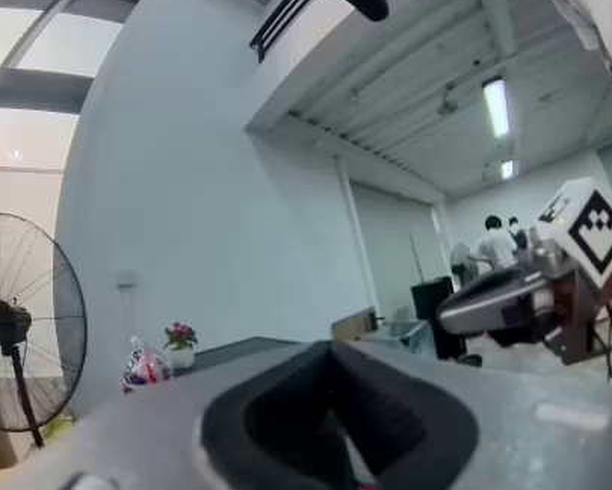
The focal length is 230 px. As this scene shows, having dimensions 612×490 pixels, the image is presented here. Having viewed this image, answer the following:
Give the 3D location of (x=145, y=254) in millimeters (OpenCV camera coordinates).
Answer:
(-832, 59, 1065)

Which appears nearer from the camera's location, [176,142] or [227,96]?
[176,142]

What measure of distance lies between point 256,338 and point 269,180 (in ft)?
3.709

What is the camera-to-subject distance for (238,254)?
140.5 cm

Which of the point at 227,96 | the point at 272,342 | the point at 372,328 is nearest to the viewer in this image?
the point at 272,342

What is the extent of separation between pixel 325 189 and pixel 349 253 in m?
0.633

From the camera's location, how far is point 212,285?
1.264m

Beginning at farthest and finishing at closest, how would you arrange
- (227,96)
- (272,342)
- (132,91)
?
1. (227,96)
2. (132,91)
3. (272,342)

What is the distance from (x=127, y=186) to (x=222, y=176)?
59.0 cm

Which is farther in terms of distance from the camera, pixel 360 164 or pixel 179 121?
pixel 360 164

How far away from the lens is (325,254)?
1.889 metres

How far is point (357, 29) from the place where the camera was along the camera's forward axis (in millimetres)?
927

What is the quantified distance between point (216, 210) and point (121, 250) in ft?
1.928

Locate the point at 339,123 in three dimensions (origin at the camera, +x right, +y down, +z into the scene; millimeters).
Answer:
(309, -1158, 1986)

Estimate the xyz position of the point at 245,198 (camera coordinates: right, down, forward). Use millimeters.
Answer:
(-415, -313, 1522)

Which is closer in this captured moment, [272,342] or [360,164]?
[272,342]

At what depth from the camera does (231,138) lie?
5.035 feet

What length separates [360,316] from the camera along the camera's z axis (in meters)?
1.996

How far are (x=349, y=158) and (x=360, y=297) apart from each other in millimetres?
1432

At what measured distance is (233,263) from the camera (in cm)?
137.5

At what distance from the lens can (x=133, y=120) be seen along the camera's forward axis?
3.618 ft

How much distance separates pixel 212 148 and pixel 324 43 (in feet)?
3.176

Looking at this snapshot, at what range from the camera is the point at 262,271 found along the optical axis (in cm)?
149.2
